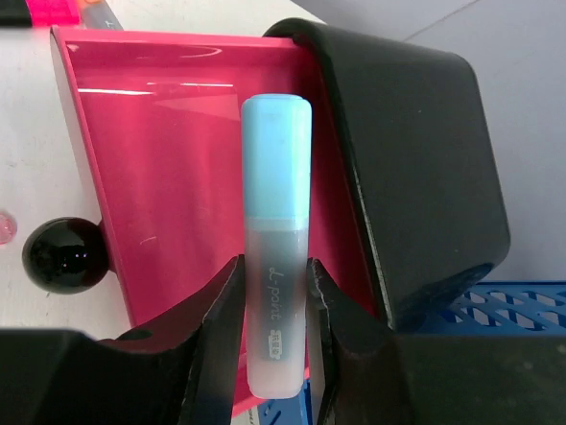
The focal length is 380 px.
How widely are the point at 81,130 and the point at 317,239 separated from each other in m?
0.130

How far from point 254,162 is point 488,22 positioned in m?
0.496

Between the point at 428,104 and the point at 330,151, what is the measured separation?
95mm

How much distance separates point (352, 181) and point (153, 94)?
4.14 inches

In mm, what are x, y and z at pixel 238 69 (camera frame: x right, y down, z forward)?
(-24, -76, 203)

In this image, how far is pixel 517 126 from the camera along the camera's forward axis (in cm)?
43.6

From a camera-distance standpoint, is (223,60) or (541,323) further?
(541,323)

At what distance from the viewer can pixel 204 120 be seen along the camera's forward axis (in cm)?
19.6

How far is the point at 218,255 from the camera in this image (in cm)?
19.2

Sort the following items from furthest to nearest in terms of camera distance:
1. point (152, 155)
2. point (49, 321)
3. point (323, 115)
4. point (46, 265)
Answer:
1. point (49, 321)
2. point (323, 115)
3. point (152, 155)
4. point (46, 265)

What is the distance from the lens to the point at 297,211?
12.8 cm

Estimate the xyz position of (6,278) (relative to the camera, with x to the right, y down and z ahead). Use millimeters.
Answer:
(-176, 42, 239)

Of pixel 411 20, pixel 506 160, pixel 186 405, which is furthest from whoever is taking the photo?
pixel 411 20

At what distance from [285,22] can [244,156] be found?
10.9cm

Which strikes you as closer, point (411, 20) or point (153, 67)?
point (153, 67)

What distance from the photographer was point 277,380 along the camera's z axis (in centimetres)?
14.3

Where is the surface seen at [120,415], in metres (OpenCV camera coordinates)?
(-0.020, 0.025, 0.046)

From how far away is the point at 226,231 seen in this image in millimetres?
197

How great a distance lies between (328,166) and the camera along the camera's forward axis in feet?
0.668

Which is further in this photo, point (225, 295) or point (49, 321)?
point (49, 321)

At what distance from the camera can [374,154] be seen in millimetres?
201

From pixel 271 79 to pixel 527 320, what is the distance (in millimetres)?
249

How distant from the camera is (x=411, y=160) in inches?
8.88
